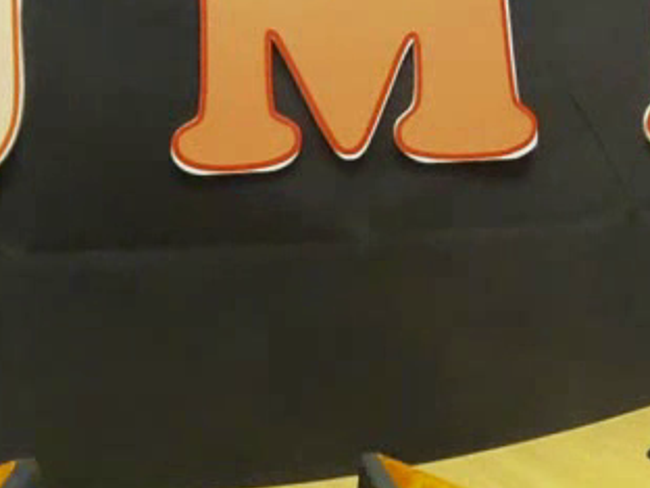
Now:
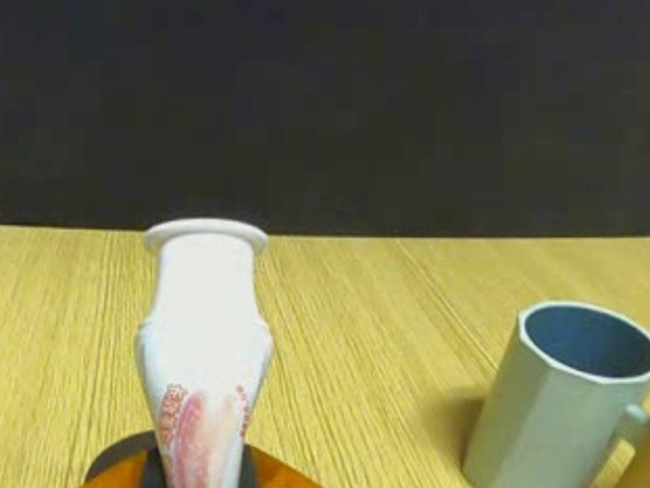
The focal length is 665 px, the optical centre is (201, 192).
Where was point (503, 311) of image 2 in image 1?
out of view
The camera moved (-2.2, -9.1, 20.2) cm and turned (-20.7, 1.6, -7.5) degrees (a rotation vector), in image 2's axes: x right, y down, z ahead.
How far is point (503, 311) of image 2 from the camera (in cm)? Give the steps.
Match in image 1: out of view, so can't triangulate
Estimated depth: about 52.4 cm
